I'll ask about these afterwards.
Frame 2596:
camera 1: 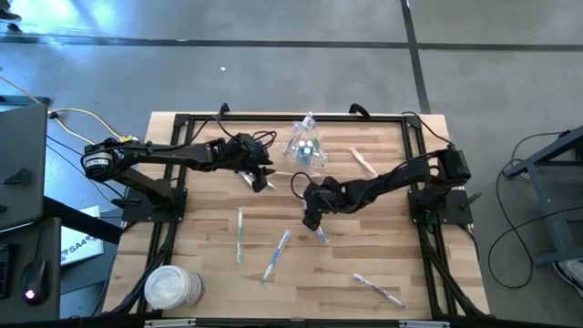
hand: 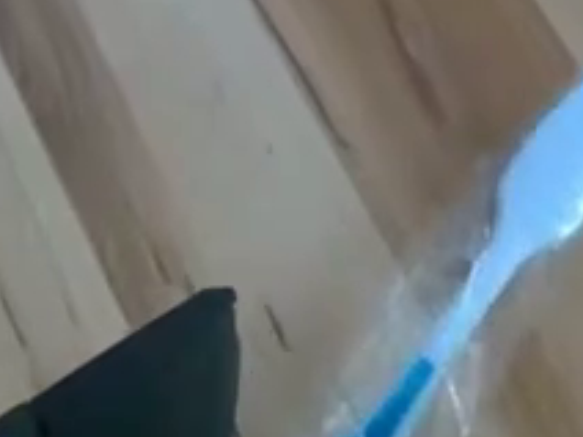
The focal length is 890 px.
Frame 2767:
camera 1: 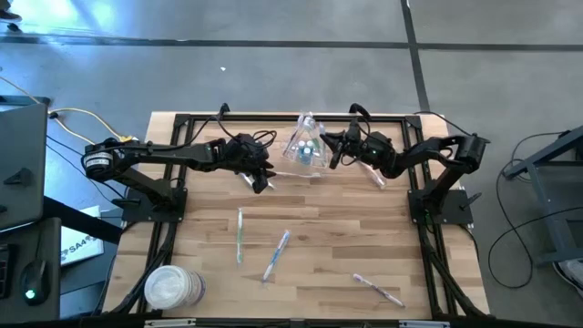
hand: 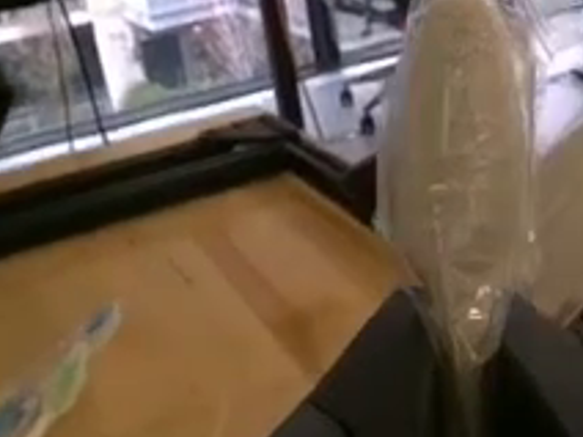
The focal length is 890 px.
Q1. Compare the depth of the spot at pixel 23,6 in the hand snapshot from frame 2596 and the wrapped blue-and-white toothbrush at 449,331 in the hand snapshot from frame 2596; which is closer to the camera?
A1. The wrapped blue-and-white toothbrush at 449,331 in the hand snapshot from frame 2596.

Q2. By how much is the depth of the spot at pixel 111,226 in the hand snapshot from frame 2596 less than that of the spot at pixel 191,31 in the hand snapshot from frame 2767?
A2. 132.6 in.

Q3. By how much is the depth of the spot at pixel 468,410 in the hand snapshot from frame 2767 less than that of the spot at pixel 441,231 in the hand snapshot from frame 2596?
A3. 2.2 in.

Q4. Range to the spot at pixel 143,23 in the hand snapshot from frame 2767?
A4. 136.3 in.

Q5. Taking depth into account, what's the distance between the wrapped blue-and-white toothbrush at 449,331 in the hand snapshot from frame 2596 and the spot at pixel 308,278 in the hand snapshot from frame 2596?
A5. 1.2 in.

